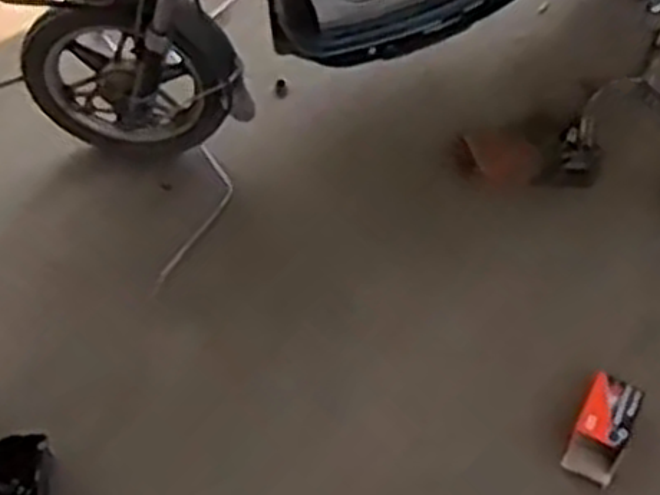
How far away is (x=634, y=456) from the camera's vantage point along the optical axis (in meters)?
1.464

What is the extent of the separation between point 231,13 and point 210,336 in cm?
61.5

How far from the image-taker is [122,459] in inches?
57.05

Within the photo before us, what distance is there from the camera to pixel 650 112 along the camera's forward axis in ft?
5.436

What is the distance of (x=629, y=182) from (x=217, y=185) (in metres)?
0.658

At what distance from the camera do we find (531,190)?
1620 millimetres

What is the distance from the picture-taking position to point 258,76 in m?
1.705

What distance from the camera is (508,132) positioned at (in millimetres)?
1645

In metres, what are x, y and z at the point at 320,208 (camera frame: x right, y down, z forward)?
(-0.015, -0.062, 1.607)

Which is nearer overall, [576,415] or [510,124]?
[576,415]

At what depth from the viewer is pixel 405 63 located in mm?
1668

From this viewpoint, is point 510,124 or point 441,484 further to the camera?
point 510,124

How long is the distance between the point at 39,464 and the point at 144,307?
28.5 cm

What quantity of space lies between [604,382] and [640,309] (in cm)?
15.2

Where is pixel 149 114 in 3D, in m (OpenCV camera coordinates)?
(-0.277, -0.205, 1.546)

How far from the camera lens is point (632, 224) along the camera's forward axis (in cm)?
158.4

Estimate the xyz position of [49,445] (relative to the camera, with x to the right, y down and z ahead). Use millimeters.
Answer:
(-381, 268, 1394)

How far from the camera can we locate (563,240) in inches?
62.43

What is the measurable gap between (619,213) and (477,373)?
0.346 m

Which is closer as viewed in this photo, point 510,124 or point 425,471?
point 425,471

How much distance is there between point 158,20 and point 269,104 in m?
0.351
